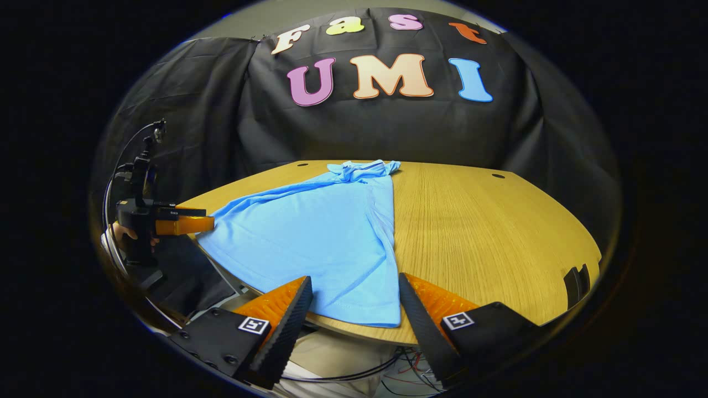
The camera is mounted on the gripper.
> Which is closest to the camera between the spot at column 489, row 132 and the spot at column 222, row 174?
The spot at column 489, row 132 is closer.
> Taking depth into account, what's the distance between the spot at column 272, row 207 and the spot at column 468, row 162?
My estimate is 77.0 centimeters.
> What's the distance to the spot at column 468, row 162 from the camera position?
Roughly 64.2 centimeters from the viewpoint.
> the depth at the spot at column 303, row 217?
Depth: 28.7 centimeters.
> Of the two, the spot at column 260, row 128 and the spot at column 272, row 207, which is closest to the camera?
The spot at column 272, row 207 is closer.
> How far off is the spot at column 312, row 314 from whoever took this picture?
The depth is 11.9 centimeters.
